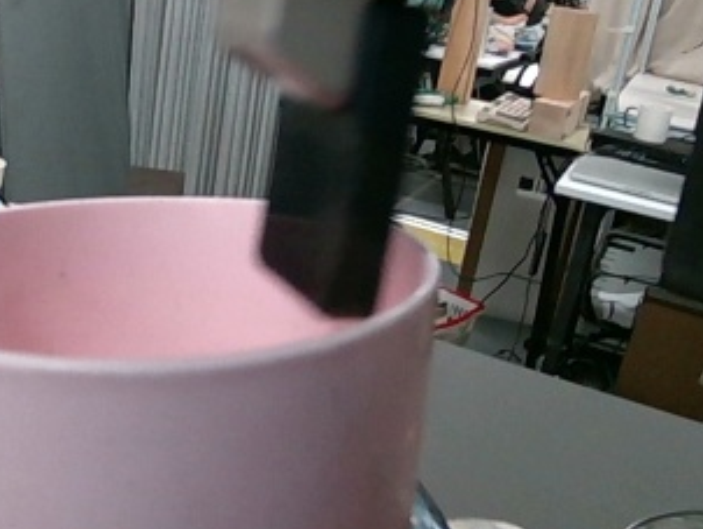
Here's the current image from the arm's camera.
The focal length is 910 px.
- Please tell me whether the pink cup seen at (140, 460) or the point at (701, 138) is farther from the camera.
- The point at (701, 138)
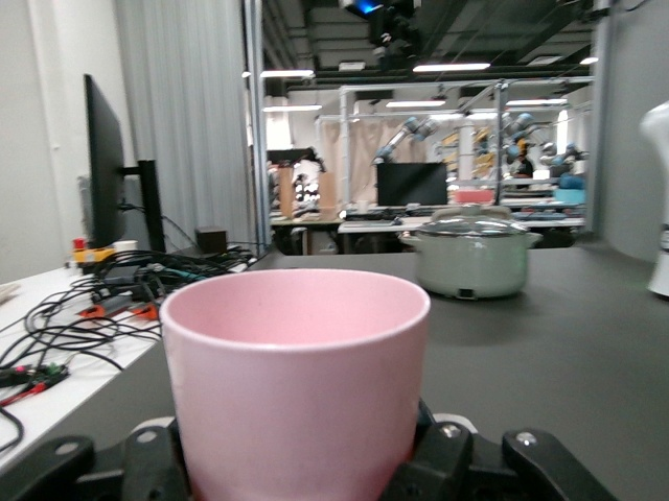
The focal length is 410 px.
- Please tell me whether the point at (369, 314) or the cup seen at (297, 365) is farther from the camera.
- The point at (369, 314)
